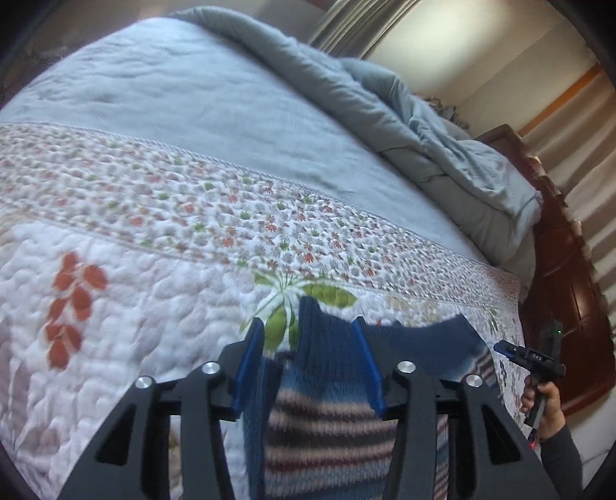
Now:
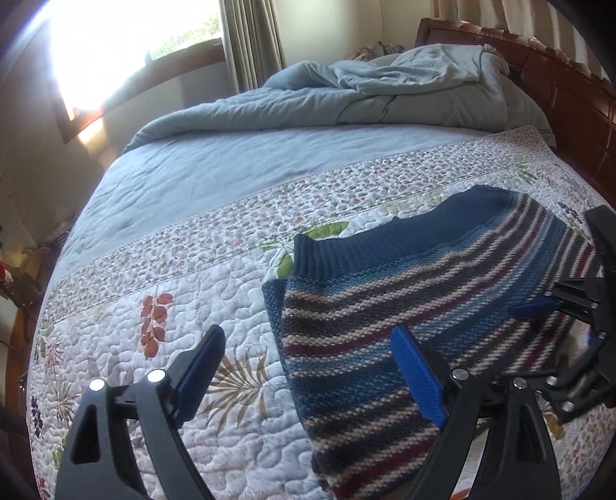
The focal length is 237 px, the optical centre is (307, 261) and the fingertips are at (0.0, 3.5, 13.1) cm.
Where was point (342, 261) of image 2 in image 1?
[347, 362]
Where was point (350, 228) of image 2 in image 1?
[356, 308]
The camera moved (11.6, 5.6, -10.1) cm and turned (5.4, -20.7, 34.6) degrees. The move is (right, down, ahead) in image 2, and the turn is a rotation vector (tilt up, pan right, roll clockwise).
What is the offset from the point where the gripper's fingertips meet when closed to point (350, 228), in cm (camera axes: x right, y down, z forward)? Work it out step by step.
Same point in image 1: (356, 308)
Lens distortion: small
Without the rotation = (356, 308) rotated by (-5.4, 20.7, -34.6) degrees = (484, 269)
Disparity in x = 484 − 350 = 134 px
Pixels from centre = 484 − 307 = 177 px
Depth = (focal length × move right − pixels from centre × move ahead) / disparity = (237 × 11.6 − 177 × (-10.1)) / 134 = (2749.2 − (-1787.7)) / 134 = 4536.9 / 134 = 33.9 cm
Right of the camera ≈ 6.3 cm
Down from the camera ≈ -4.8 cm
From the fingertips = (right, down, depth) − fingertips = (6.3, -4.8, 33.9) − (0.0, 3.5, 13.1) = (6.3, -8.3, 20.8) cm
Between the fingers? no
